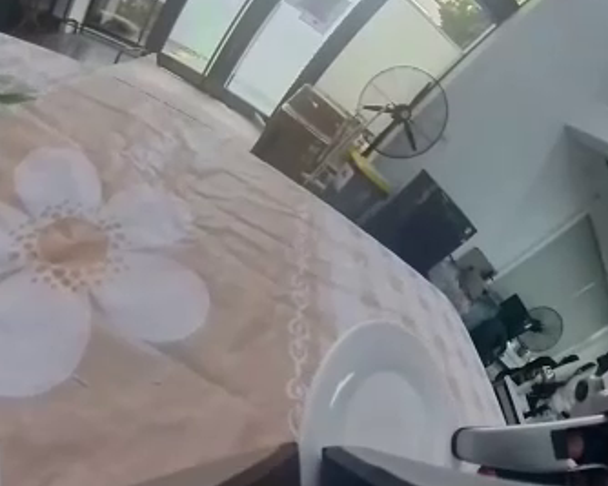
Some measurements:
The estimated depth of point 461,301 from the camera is 263.1 centimetres.
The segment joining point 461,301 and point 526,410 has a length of 141.7 centimetres.
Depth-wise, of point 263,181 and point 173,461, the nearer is point 173,461.
